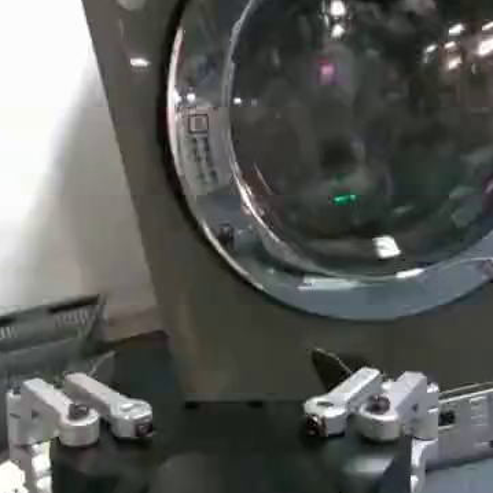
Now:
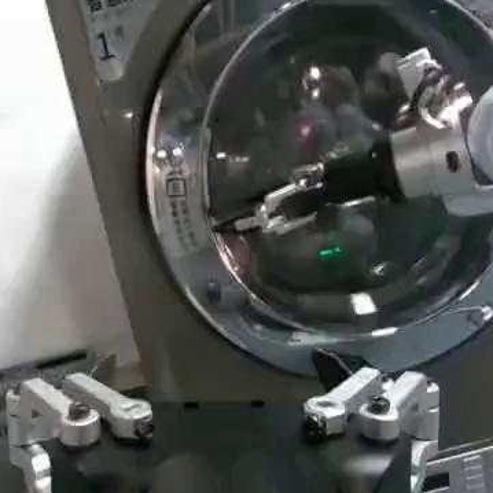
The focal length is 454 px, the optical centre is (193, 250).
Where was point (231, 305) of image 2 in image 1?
[245, 249]
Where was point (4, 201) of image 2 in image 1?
[13, 145]
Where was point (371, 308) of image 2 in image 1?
[395, 250]
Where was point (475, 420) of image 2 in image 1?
[484, 364]
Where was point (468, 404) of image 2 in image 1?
[479, 348]
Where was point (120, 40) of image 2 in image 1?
out of view
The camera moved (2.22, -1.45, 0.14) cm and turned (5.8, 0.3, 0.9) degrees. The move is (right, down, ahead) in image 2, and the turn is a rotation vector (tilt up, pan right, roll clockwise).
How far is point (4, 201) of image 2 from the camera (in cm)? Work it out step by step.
Same point in image 1: (13, 145)
Lens distortion: small
With the camera's turn undone = (13, 145) rotated by (-5.8, -0.3, -0.9) degrees = (12, 195)
Shift in x = 12 − 4 = 8 px, too small to triangulate
Depth by eye ≈ 129.0 cm
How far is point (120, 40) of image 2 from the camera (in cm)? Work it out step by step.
Same point in image 1: out of view, so can't triangulate
Depth by eye ≈ 52.4 cm
